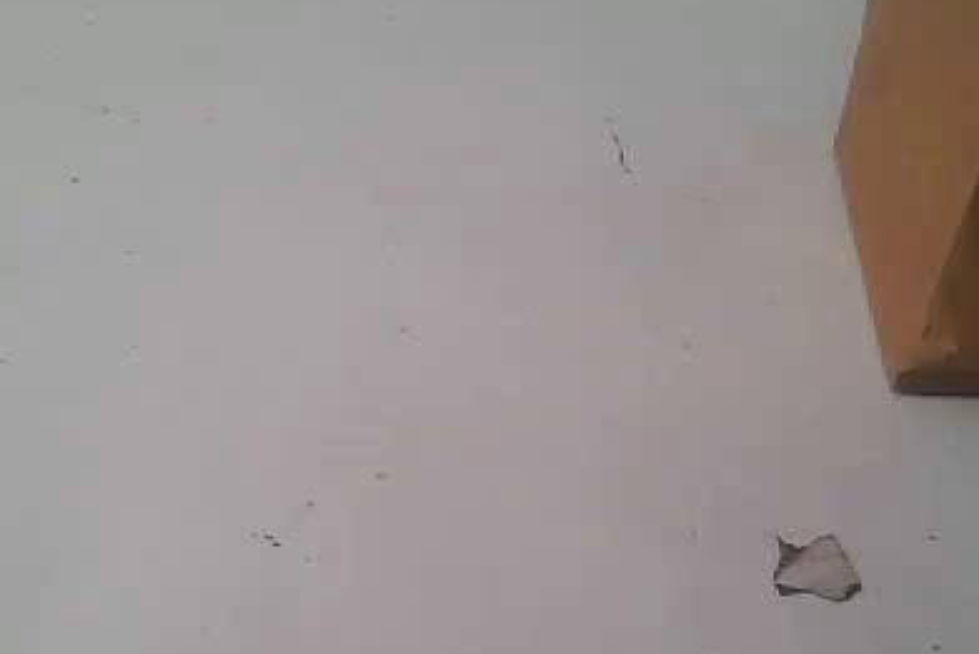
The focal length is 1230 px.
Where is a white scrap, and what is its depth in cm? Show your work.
Pixel: (817, 567)
Edges: (774, 568), (855, 568)
Size in the image = 855 - 774 = 81 px
Actual size: about 1.9 cm
Depth = focal length * actual size / size in the image = 1230 * 1.9 / 81 = 28.9 cm
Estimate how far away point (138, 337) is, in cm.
39.3
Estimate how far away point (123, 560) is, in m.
0.32
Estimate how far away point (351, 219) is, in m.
0.44
